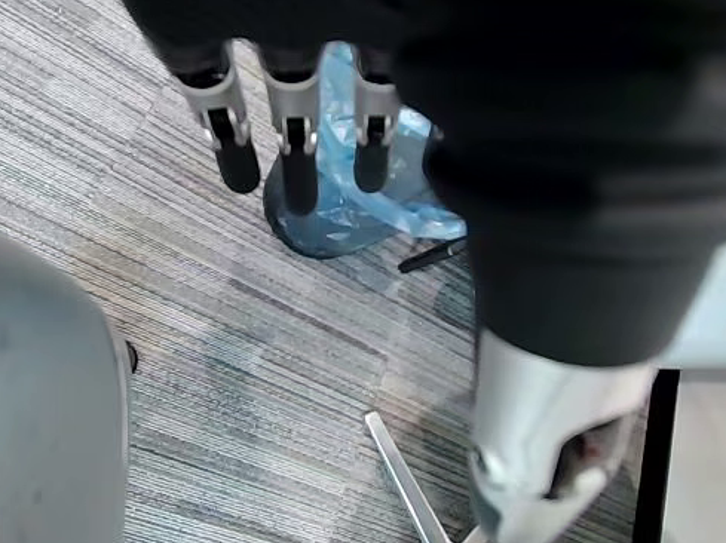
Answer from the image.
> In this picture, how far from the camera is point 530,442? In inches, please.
2.7 inches
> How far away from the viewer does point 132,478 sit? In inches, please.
19.3 inches
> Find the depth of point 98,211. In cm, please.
52.3 centimeters
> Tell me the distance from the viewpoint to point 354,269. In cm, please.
68.5 centimeters
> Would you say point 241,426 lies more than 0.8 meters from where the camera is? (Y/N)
N
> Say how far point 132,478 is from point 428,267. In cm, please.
51.3 centimeters
